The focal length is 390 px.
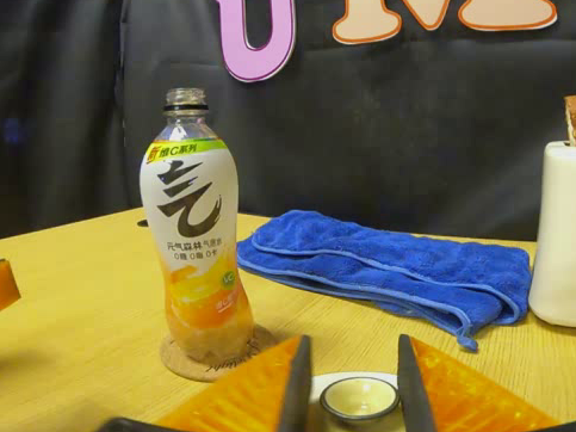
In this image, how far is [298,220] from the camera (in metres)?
0.53

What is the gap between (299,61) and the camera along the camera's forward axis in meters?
0.69

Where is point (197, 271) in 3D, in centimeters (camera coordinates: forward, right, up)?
(24.4, -6.0, -4.1)

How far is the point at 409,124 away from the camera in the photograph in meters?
0.60

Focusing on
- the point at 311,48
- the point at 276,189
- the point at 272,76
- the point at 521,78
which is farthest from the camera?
the point at 276,189

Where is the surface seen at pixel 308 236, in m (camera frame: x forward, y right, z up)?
(0.482, 0.025, -0.030)

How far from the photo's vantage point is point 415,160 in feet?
2.01

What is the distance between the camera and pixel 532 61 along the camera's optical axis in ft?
1.47

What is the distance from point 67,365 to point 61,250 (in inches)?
17.06

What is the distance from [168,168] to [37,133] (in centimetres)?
110.2

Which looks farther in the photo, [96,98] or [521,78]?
[96,98]

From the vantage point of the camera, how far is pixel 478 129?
0.53 meters

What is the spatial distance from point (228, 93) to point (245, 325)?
2.275 feet

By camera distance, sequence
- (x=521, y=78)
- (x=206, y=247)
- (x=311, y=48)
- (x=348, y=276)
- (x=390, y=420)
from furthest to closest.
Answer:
(x=311, y=48), (x=521, y=78), (x=348, y=276), (x=206, y=247), (x=390, y=420)

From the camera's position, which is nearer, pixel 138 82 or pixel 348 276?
pixel 348 276

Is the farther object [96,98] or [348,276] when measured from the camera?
[96,98]

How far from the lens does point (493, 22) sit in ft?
1.50

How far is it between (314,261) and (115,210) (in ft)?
3.26

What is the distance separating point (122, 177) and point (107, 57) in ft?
1.50

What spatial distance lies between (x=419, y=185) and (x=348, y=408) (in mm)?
562

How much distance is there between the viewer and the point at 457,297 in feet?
1.04

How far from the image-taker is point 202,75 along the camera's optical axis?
2.876ft

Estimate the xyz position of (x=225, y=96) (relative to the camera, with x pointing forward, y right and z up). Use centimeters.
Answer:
(83.8, -15.1, 30.7)
